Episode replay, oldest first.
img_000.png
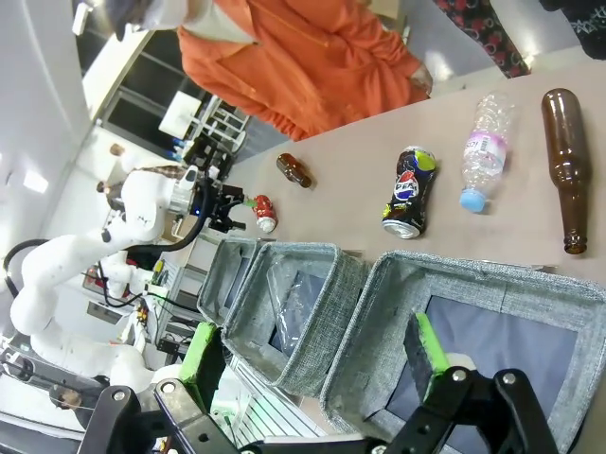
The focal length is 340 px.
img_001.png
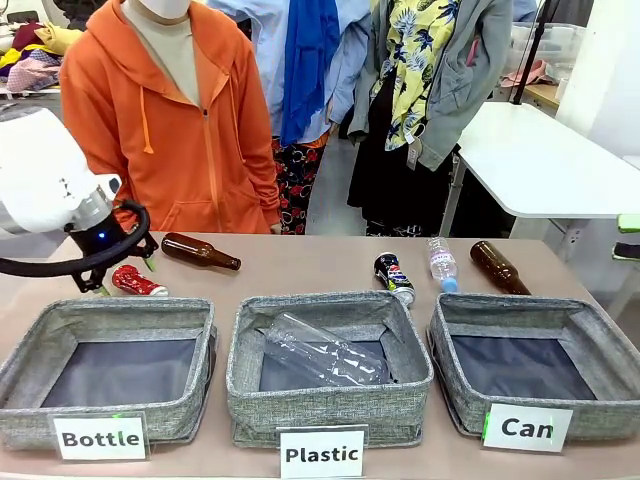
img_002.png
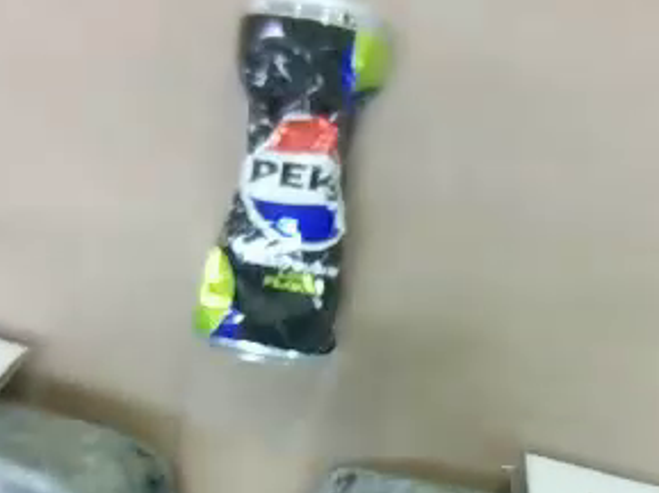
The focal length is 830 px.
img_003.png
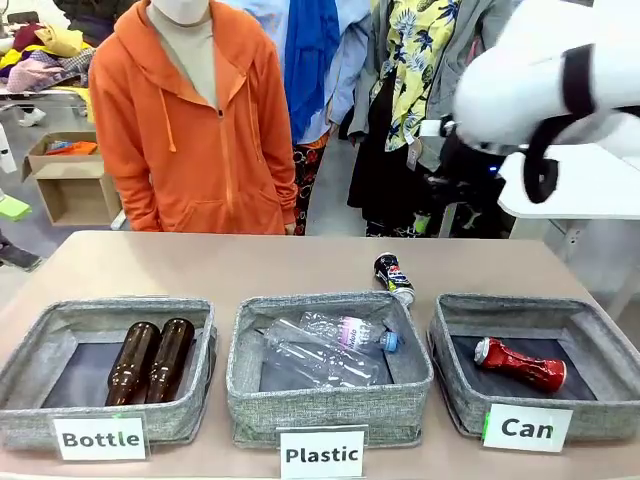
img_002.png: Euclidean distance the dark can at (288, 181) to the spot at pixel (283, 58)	4.2 centimetres.
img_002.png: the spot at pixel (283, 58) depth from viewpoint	27.8 centimetres.
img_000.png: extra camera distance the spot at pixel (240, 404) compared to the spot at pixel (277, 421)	14.1 centimetres.
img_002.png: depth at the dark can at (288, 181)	28.4 centimetres.
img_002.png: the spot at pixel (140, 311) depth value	33.8 centimetres.
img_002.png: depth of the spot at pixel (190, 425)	34.0 centimetres.
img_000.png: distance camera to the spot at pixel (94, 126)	483.8 centimetres.
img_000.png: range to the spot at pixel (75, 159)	469.6 centimetres.
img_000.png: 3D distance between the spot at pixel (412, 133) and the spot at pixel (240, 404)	85.7 centimetres.
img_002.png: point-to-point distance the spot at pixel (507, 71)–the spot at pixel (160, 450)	21.3 centimetres.
